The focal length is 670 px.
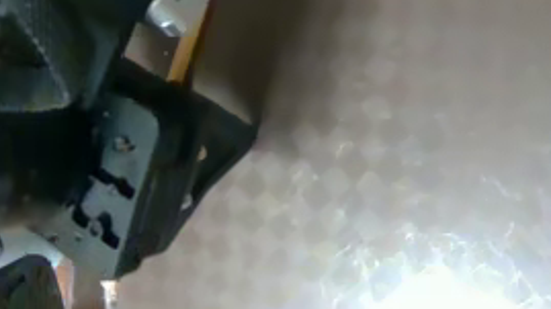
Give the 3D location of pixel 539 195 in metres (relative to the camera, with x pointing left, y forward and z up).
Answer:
(-0.107, 0.260, -0.017)

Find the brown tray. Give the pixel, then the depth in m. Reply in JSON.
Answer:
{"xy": [549, 17], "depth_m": 0.249}

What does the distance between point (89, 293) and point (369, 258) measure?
0.173m

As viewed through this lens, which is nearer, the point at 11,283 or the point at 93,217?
the point at 11,283

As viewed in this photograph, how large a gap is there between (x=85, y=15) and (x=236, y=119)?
10.7 cm

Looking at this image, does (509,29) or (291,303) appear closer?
(509,29)

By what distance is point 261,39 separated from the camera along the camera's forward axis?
12.76 inches

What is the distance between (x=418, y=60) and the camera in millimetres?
282

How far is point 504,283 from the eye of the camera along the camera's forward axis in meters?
0.273

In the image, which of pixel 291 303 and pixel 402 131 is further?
pixel 291 303

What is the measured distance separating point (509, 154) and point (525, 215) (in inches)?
1.02

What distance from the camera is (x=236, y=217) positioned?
343 mm

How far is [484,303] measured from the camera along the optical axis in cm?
27.9

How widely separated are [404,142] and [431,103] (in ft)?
0.070

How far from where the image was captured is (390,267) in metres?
0.301

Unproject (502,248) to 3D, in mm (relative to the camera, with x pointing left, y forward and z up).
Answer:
(-95, 271, -39)

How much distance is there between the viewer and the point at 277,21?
0.318 meters

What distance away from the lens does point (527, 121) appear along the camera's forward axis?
0.259 meters
